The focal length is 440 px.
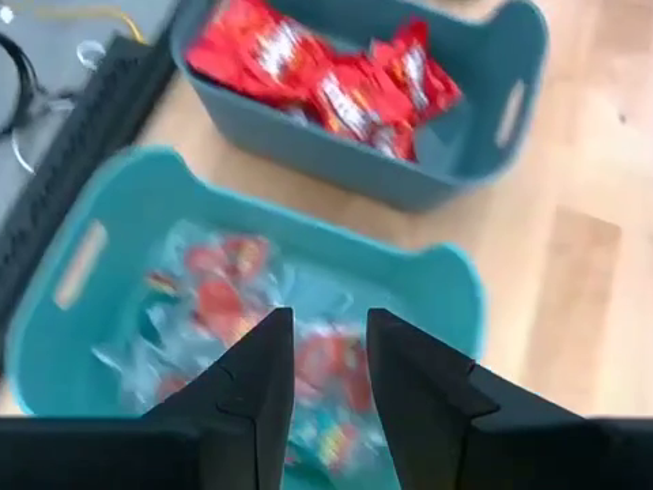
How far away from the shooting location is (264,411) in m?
0.06

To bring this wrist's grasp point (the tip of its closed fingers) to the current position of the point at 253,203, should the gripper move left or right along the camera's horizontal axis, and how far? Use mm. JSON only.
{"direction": "left", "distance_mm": 45}

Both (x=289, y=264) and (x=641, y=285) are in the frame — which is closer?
(x=289, y=264)

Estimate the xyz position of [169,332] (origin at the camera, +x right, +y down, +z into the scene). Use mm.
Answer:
(-93, 52, 254)

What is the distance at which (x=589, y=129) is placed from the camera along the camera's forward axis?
0.35 meters

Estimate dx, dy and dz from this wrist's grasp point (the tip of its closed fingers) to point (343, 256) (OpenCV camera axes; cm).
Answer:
(0.7, -1.3, 15.8)

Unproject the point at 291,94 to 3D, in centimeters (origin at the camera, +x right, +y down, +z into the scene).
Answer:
(-2.2, -9.2, 27.0)

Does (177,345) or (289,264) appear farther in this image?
(289,264)

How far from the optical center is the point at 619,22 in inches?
15.09

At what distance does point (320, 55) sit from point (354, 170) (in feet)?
0.29

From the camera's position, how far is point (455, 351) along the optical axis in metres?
0.08

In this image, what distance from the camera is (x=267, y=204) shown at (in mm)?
250

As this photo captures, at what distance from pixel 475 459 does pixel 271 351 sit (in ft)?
0.12

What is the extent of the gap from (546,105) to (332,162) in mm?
196

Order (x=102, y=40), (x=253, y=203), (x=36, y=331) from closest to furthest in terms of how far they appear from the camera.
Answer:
(x=36, y=331), (x=253, y=203), (x=102, y=40)

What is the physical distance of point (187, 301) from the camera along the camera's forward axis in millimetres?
263

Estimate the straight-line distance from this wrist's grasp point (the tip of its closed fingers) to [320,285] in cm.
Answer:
17.6

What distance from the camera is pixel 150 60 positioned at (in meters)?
0.31

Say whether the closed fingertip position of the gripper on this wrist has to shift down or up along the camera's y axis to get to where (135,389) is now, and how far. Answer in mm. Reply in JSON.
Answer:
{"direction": "down", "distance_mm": 61}

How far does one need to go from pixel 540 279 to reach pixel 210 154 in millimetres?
245

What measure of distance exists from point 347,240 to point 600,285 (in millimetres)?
188

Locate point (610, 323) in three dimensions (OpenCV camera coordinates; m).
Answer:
(0.188, 0.052, 0.303)

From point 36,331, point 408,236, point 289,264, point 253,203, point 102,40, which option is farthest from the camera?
point 102,40

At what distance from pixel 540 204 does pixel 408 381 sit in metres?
0.29

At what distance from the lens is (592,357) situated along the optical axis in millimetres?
295

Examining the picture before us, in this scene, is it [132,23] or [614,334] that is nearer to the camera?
[614,334]

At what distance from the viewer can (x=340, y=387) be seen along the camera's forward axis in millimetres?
251
